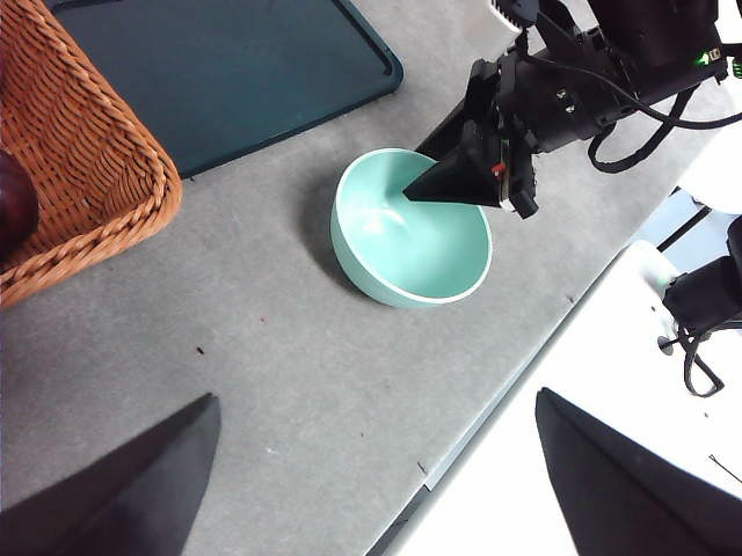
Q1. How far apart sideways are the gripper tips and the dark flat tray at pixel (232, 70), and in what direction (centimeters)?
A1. Left: 11.6 centimeters.

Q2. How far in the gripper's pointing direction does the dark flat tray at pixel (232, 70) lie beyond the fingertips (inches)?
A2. 13.3 inches.

